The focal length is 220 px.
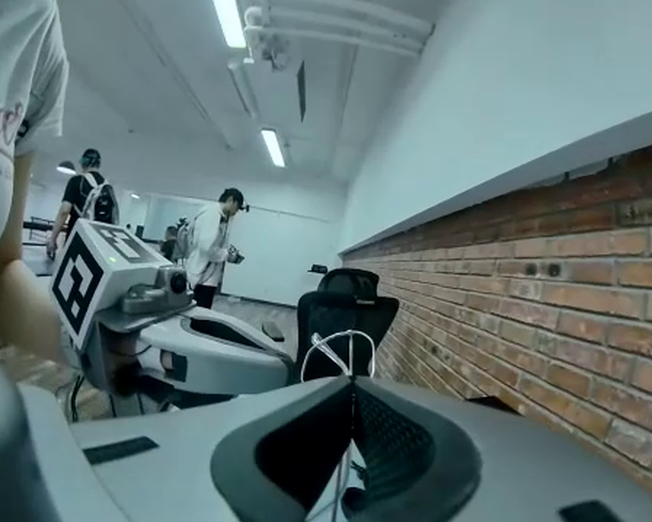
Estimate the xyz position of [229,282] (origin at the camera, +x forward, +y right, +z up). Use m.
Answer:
(4.853, -2.193, -0.473)

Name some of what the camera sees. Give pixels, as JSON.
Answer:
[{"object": "wire", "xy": [335, 505]}]

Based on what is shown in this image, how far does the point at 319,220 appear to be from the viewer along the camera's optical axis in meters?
4.859

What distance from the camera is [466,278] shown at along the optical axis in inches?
28.37

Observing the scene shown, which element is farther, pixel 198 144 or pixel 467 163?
pixel 198 144

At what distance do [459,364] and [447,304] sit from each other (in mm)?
252

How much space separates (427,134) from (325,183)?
4053mm

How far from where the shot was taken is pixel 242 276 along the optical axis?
4863 mm

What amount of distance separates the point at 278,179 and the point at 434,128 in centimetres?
441.1

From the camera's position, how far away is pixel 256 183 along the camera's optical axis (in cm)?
481.4

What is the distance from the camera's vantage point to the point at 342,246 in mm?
4035

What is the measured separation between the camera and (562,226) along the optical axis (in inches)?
13.82

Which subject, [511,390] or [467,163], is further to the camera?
[467,163]

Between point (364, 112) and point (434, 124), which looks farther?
point (364, 112)

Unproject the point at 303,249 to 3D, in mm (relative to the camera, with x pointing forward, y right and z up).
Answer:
(4863, -499, 257)

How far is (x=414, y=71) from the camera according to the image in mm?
1334

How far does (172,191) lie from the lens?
460.1 centimetres

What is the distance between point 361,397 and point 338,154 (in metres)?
4.247
